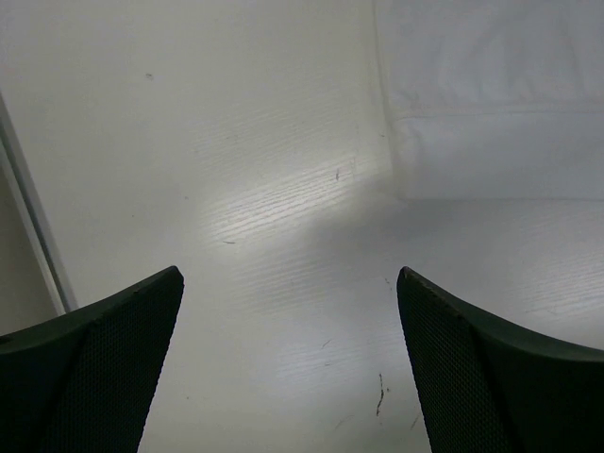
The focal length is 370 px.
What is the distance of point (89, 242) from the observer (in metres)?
0.364

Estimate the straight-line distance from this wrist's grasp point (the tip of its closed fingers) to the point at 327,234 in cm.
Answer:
18.0

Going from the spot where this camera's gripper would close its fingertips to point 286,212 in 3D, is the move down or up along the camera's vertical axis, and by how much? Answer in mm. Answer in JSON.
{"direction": "up", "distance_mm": 32}

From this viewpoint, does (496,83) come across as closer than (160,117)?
Yes

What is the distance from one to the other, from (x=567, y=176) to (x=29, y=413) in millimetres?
349

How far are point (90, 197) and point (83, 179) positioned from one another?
1.8cm

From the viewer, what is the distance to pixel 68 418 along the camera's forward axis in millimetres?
77

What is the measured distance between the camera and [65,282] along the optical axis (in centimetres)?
37.6

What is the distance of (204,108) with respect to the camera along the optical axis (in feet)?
1.087

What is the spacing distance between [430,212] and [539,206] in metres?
0.085

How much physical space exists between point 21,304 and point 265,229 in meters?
0.269

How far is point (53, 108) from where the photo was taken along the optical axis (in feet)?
1.164

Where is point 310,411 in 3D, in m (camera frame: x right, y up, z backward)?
(0.008, -0.170, -0.346)

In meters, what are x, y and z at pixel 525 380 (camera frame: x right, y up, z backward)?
(0.038, -0.025, -0.062)

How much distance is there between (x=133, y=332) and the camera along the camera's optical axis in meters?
0.106

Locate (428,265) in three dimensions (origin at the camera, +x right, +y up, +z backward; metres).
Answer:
(0.108, -0.030, -0.315)

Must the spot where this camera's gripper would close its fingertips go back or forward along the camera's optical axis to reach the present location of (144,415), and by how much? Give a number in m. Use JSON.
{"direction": "back", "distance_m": 0.035}

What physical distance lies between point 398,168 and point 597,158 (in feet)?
0.493

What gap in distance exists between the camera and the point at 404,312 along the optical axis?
0.135 meters

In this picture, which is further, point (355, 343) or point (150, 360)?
point (355, 343)

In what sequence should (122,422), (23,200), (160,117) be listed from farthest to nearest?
(23,200)
(160,117)
(122,422)

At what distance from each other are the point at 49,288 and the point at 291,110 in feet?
1.060

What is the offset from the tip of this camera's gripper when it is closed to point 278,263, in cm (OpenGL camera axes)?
(-1.5, -1.4, -18.6)

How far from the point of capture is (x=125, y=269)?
1.186 ft

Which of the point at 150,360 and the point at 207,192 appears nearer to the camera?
the point at 150,360

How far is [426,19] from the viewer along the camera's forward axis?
29.5 cm

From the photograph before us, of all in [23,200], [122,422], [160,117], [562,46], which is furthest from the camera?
[23,200]
